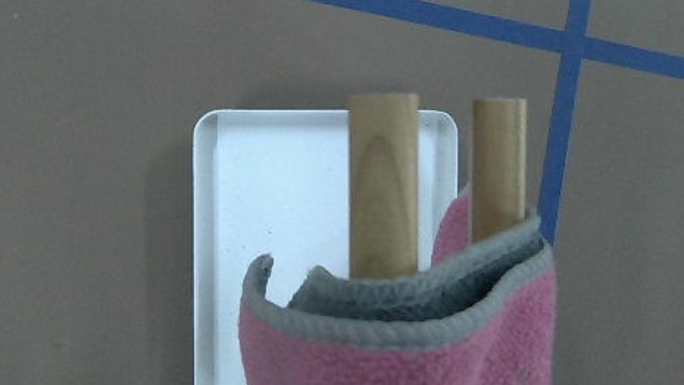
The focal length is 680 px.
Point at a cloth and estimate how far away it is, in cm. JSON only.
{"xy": [408, 382], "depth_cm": 10.1}
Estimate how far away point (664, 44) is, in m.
0.31
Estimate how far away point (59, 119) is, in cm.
26.3
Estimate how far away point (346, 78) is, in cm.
28.3
